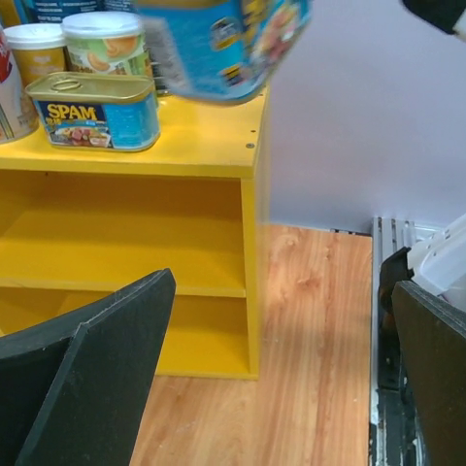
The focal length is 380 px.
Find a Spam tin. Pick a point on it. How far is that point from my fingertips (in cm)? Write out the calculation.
Where the fingertips would meet: pixel (281, 283), depth ≈ 14.9 cm
Spam tin: pixel (101, 112), depth ≈ 31.1 cm
Forward = object depth − fingertip depth = 31.1 − 14.9 = 16.2 cm
Right of the fingertips ≈ -15.0 cm
Down from the fingertips ≈ -12.1 cm
Distance = √(forward² + right² + down²) = √(16.2² + (-15.0)² + (-12.1)²) = 25.2 cm
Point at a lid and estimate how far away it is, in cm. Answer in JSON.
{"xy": [97, 24], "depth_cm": 33.6}
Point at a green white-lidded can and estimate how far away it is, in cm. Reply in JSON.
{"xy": [106, 43], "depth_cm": 33.6}
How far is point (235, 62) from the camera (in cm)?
15.7
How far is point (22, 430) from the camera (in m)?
0.066
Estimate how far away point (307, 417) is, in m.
0.505
